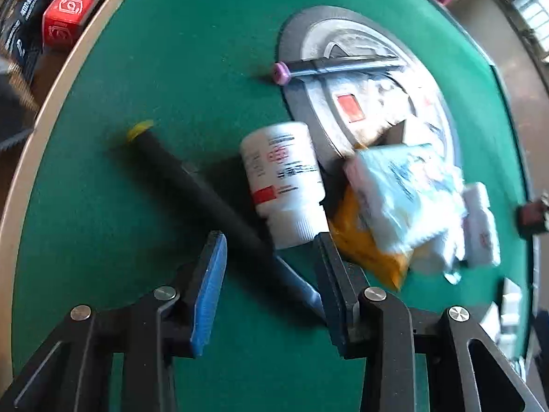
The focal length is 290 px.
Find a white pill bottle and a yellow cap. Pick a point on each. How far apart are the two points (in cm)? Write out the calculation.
White pill bottle: pixel (284, 180), depth: about 12.5 cm
Yellow cap: pixel (141, 130), depth: about 12.7 cm
Difference in the image plane: about 7.2 cm
Depth difference = 12.7 - 12.5 = 0.2 cm
Total distance = sqrt(difference in the image plane^2 + depth difference^2) = sqrt(7.2^2 + 0.2^2) = 7.2 cm
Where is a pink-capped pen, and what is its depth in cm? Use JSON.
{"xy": [338, 66], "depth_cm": 19.8}
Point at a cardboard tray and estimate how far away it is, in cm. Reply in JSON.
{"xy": [54, 110], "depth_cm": 10.2}
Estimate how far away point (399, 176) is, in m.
0.139
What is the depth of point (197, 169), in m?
0.143
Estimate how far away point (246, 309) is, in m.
0.130
